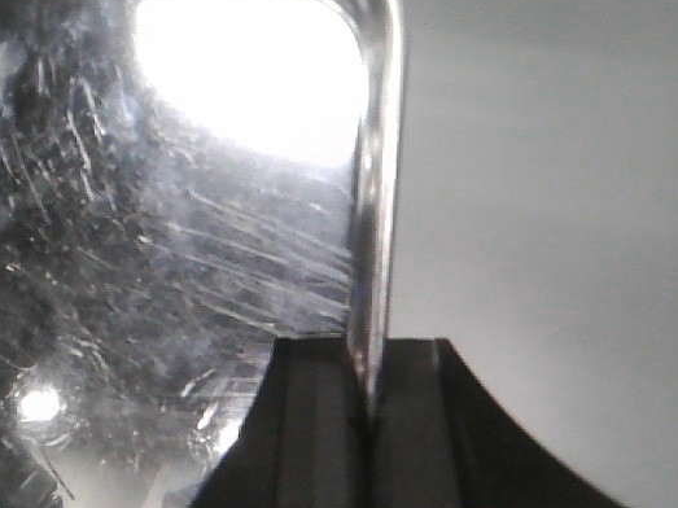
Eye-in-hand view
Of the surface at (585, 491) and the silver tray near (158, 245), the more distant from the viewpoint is the silver tray near (158, 245).
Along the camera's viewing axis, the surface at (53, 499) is 172 millimetres out.
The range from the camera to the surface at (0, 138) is 178 millimetres.
